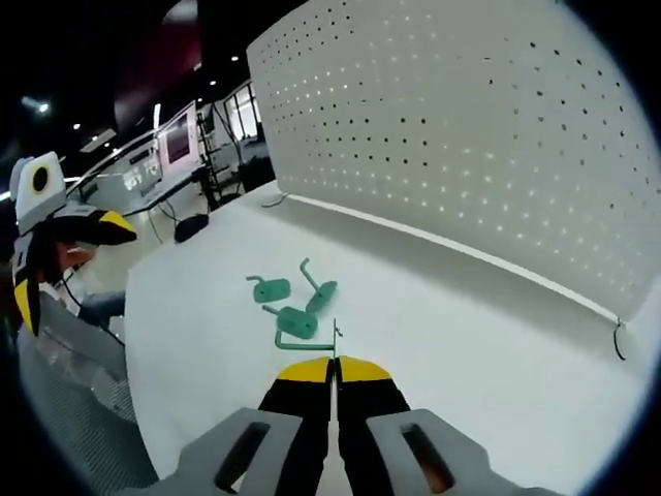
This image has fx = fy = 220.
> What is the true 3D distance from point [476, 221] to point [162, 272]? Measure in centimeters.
51.4 centimetres
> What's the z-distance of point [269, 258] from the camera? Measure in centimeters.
29.8 centimetres
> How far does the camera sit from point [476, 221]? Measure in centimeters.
21.0 centimetres
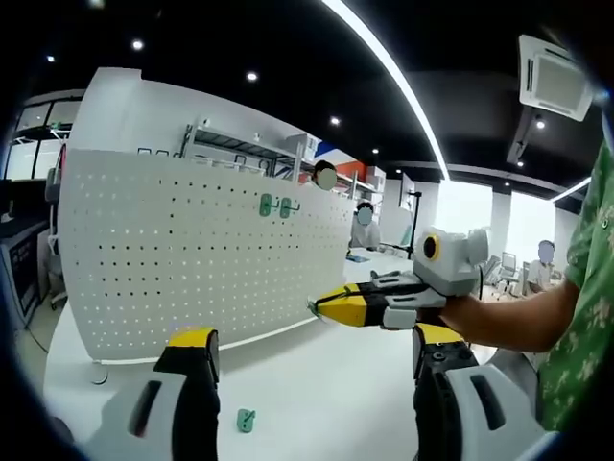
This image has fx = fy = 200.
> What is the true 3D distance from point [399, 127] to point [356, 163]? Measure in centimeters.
168.7 centimetres
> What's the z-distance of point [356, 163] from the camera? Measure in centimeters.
474.0 centimetres
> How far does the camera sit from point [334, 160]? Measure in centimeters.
422.4 centimetres
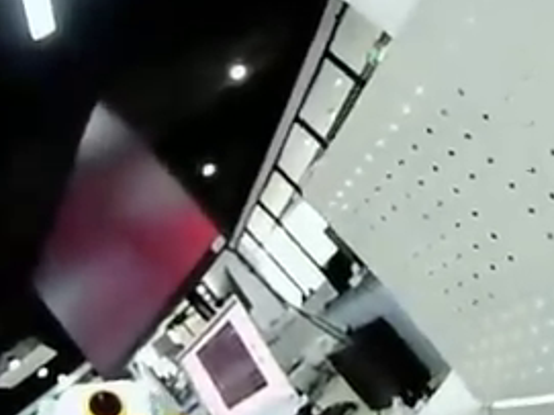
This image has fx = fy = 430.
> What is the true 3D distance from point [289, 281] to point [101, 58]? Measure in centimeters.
435.5 centimetres
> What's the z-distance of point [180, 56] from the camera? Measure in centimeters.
320.3 centimetres
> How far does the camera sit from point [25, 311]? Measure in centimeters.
390.4 centimetres
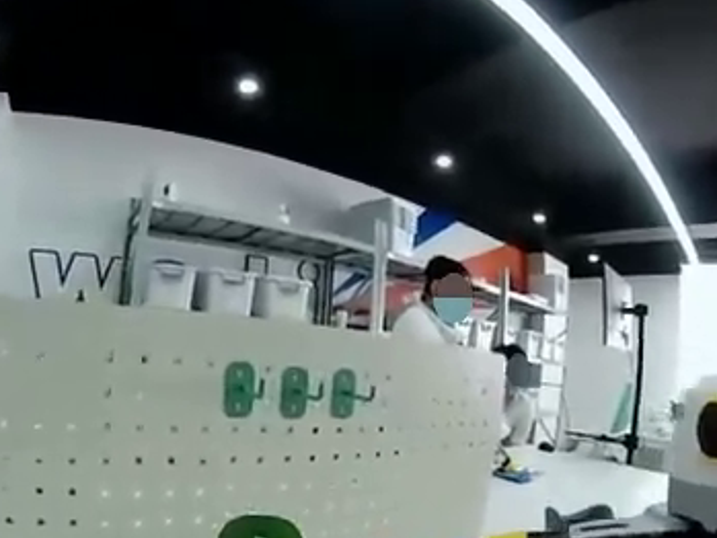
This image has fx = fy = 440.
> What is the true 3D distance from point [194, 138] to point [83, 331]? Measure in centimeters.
292.1 centimetres
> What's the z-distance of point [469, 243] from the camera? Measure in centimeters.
454.6 centimetres
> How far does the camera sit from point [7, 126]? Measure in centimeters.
194.8 centimetres
